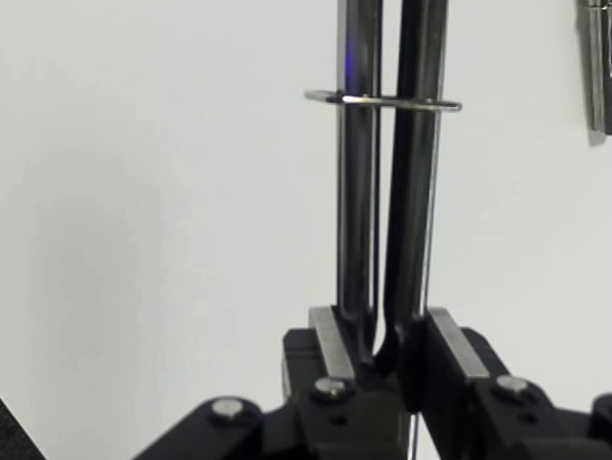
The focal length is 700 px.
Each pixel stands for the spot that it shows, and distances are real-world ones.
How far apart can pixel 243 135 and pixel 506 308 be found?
244 mm

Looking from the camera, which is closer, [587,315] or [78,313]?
[78,313]

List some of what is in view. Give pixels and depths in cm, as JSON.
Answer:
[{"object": "table", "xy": [175, 163], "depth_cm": 40.6}]

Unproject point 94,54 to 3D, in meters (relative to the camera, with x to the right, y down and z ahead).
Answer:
(-0.114, -0.094, 0.375)

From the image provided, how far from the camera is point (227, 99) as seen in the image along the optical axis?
40.9 centimetres

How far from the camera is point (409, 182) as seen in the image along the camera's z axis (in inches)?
6.34

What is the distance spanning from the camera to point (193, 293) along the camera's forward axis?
1.410 ft

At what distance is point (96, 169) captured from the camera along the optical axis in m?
0.389

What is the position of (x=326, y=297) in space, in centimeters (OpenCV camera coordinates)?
(1.3, 4.5, 46.7)

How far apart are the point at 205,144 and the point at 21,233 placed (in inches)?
4.58

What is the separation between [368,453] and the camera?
10.2cm

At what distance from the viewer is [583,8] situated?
1.605ft

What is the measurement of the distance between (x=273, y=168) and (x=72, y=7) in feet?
0.473

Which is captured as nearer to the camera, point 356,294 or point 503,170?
point 356,294

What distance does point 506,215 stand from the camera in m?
0.507

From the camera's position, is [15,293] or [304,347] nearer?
[304,347]

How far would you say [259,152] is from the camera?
425 millimetres

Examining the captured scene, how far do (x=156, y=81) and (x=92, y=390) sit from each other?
7.46 inches
